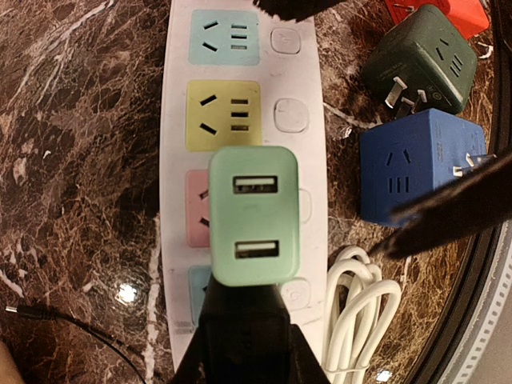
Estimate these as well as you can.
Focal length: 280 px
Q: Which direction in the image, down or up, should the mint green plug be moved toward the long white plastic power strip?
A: up
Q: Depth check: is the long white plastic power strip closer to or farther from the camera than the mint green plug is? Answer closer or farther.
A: farther
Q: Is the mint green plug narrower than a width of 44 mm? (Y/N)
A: Y
